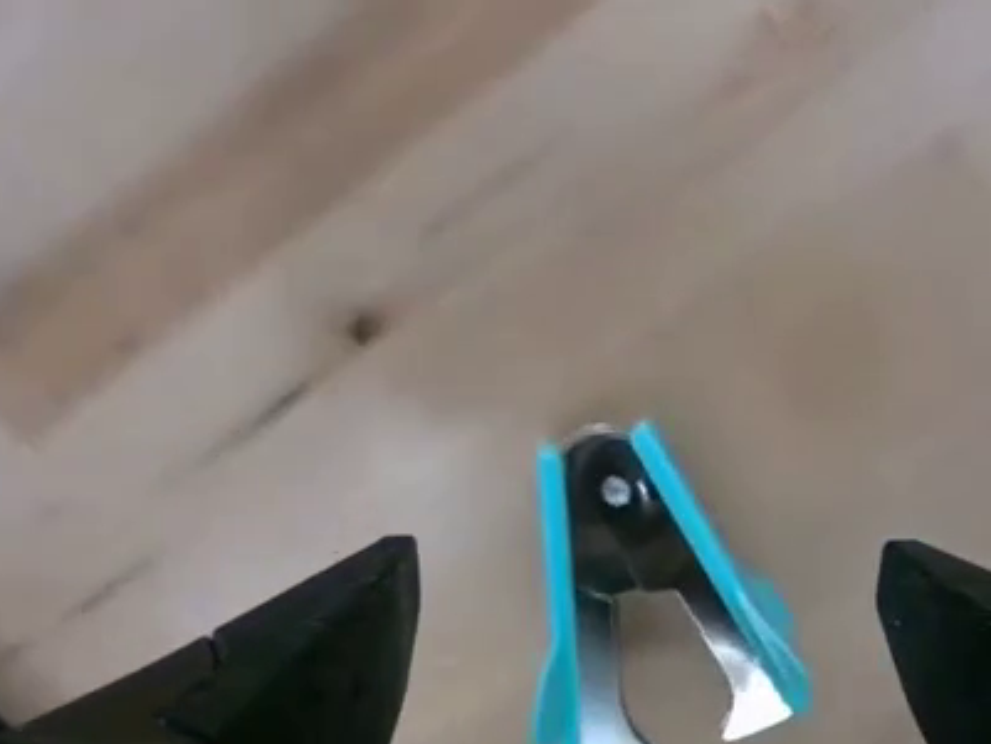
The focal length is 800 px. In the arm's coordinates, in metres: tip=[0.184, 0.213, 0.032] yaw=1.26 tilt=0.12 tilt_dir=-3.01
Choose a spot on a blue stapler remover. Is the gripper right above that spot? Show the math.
Blue stapler remover: pixel (628, 540)
Going straight down, the gripper lands at: (651, 533)
Error right in the picture ≈ -0.004 m
Error up in the picture ≈ -0.001 m
Picture right, in the arm's axes = (cos(yaw), sin(yaw)) = (cos(1.26), sin(1.26)) = (0.306, 0.952)
Picture up, in the arm's axes = (-sin(yaw), cos(yaw)) = (-0.952, 0.306)
Move = error right × picture right + error up × picture up = -0.004 × (0.306, 0.952) + (-0.001) × (-0.952, 0.306) = (0.000, -0.004) m
New position = tip + move = (0.184, 0.213) + (0.000, -0.004) = (0.184, 0.209) m
Length of the move = √(0.000² + (-0.004)²) = 0.004 m
Lined up (within 0.02 m)? 0.004 < 0.02, so yes
